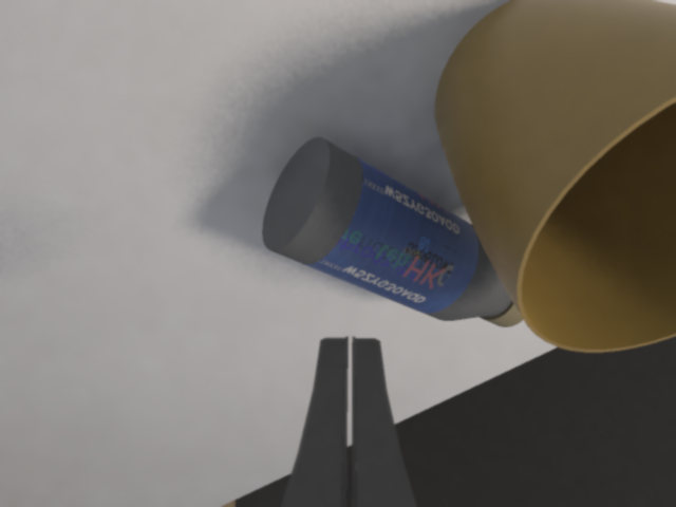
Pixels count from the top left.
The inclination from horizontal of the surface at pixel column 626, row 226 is 84 deg.
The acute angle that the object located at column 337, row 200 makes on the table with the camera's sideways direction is 36 deg.
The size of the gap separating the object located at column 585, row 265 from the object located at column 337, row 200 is 1 centimeter.
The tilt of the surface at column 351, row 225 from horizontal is 24 deg.
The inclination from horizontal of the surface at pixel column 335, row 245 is 2 deg.
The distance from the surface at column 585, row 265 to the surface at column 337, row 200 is 10 centimeters.
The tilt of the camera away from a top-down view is 42 deg.
